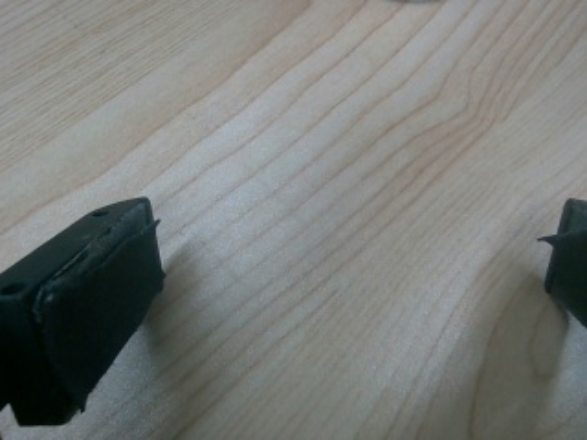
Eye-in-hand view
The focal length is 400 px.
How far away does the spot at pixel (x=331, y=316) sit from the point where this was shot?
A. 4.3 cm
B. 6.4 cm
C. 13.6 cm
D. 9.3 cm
D. 9.3 cm
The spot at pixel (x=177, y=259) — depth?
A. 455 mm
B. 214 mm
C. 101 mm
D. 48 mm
C. 101 mm
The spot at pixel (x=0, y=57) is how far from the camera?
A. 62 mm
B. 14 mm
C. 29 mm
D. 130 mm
D. 130 mm
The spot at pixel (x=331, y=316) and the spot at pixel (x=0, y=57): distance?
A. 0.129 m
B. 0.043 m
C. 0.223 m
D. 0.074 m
A. 0.129 m
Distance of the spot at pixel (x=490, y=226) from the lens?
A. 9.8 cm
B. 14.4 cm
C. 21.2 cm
A. 9.8 cm
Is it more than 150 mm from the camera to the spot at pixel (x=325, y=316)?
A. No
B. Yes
A. No
